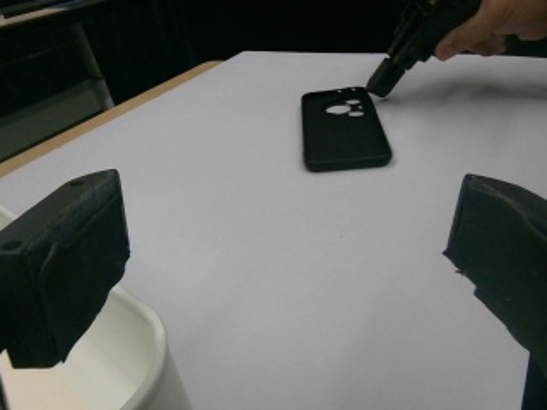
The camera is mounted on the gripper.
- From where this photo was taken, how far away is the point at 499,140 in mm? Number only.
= 342
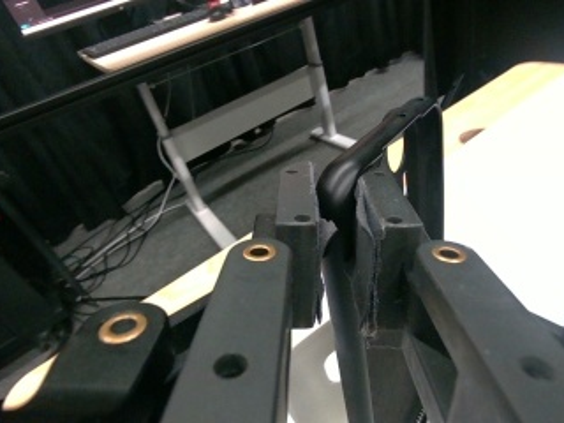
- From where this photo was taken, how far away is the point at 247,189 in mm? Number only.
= 1815
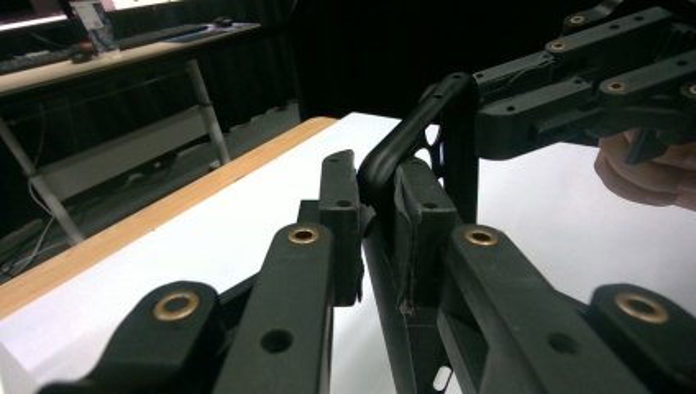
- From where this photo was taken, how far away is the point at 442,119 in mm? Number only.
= 130
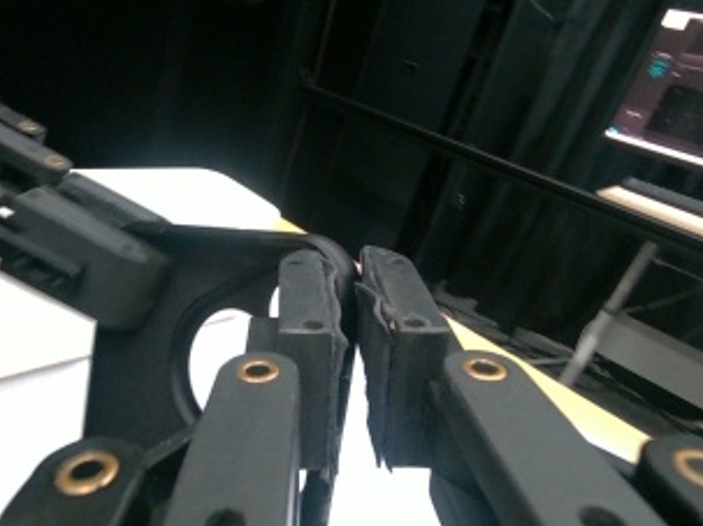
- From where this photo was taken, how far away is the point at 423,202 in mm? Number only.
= 1641
